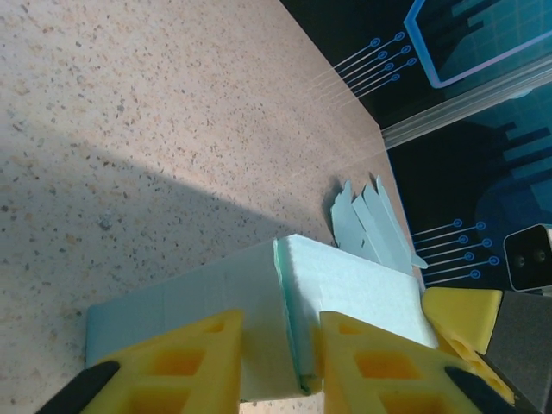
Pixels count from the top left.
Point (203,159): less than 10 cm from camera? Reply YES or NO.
NO
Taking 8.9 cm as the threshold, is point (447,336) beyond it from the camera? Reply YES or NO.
YES
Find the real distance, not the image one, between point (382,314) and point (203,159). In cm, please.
about 15.9 cm
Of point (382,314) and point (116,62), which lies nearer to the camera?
point (382,314)
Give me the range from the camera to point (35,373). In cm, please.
about 12.1 cm
